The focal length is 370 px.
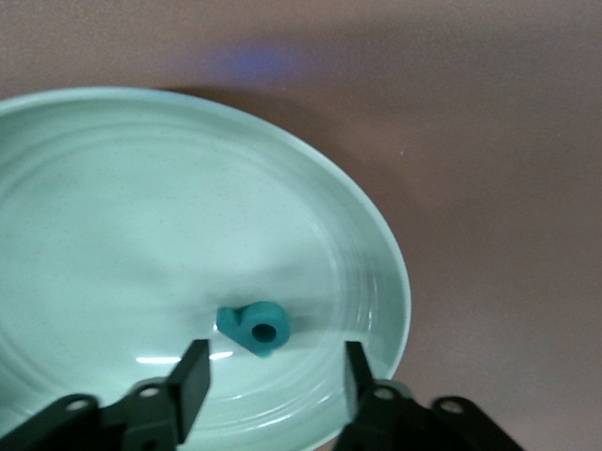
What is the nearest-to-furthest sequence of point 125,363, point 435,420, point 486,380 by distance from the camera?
1. point 435,420
2. point 125,363
3. point 486,380

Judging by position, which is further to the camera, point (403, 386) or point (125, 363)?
point (125, 363)

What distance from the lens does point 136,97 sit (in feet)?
0.328

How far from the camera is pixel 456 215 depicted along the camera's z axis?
0.513ft

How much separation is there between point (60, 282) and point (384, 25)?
0.161 meters

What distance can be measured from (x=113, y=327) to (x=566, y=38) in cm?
21.5

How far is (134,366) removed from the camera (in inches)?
7.03

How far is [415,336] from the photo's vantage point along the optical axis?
0.190 meters

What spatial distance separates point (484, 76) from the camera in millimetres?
129

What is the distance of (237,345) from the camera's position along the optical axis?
0.177 metres

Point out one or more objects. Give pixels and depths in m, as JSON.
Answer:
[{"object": "green plate", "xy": [114, 187], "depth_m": 0.134}]

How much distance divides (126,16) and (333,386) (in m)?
0.177

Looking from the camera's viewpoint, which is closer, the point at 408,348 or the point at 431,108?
the point at 431,108

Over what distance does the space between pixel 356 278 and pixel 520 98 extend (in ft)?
0.307

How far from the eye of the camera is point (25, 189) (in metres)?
0.131

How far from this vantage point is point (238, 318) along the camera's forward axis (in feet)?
0.542

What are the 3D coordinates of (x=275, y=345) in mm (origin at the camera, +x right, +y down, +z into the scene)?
(-13, 55, 169)

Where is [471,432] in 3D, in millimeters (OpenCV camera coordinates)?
(44, 54, 95)
